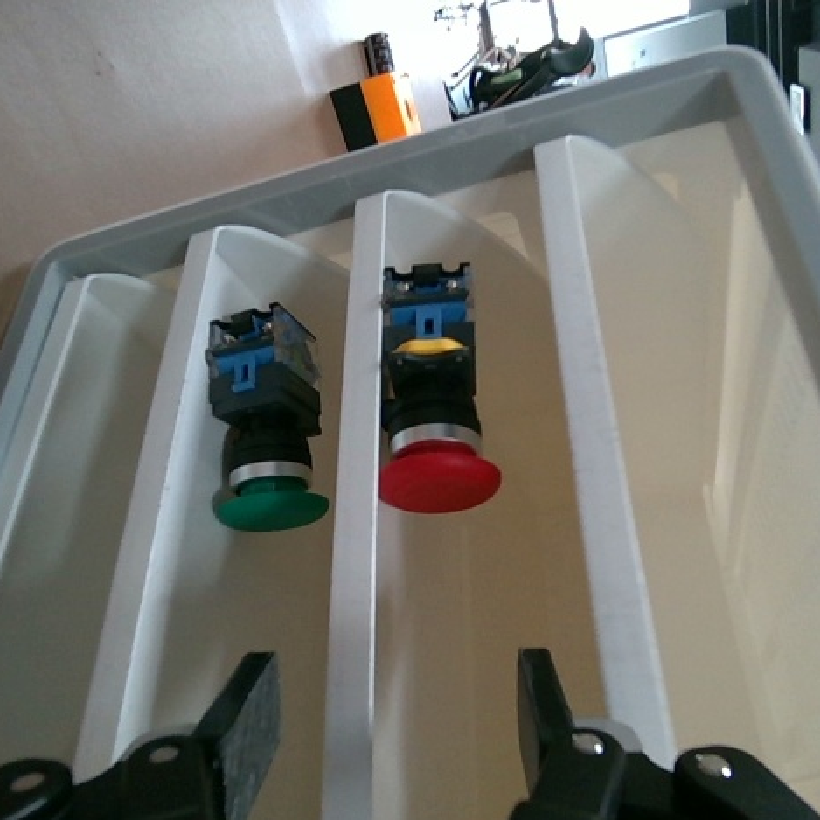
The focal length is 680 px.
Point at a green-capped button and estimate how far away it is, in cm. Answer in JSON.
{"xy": [264, 420], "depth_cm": 23.5}
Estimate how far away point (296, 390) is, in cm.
23.8
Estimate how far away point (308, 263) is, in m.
0.258
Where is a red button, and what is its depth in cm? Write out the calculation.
Pixel: (437, 394)
Edge pixels: (439, 264), (439, 513)
Size in pixels = 513 − 264 = 249 px
True size ≈ 7.9 cm
Depth = focal length × true size / size in pixels = 680 × 7.9 / 249 = 21.6 cm
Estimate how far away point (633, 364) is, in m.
0.317
